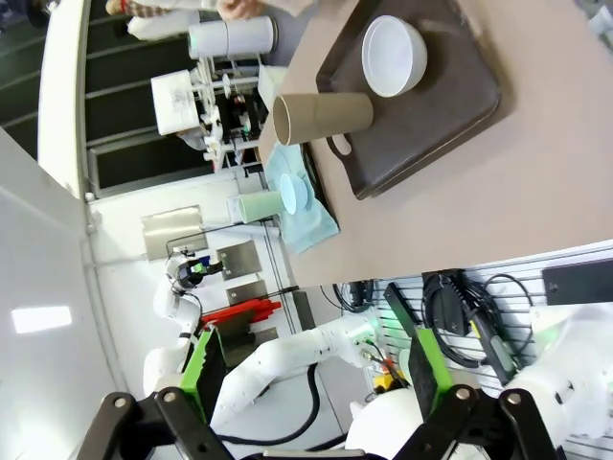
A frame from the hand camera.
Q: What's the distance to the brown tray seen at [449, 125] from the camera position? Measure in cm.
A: Maybe 42.3 centimeters.
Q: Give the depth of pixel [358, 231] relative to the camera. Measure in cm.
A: The camera is 75.1 centimeters from pixel [358, 231].
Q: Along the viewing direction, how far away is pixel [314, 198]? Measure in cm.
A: I'd say 91.0 centimeters.
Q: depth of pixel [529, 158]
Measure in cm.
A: Approximately 32.6 centimeters.
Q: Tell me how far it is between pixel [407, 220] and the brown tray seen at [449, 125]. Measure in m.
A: roughly 0.196 meters
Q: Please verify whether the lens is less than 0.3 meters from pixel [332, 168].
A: no
